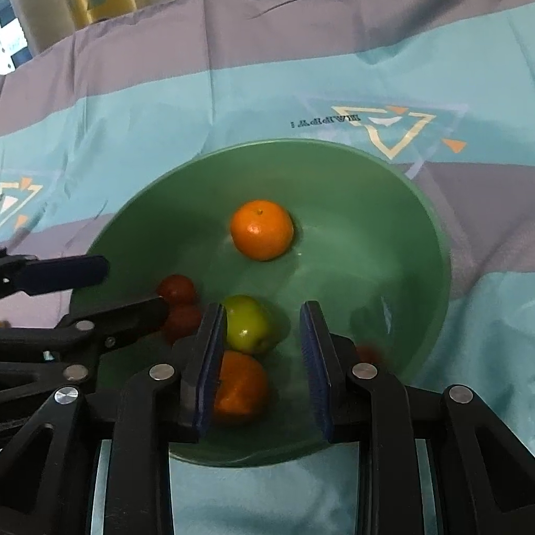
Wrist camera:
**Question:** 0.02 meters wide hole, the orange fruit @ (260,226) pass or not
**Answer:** no

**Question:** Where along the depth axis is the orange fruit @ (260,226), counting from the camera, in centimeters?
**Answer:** ~22.8 centimeters

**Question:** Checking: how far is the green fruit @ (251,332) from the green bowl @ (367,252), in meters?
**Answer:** ~0.095 meters

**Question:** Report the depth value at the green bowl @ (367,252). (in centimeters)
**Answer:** ~21.2 centimeters

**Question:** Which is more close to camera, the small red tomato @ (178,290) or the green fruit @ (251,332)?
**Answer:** the green fruit

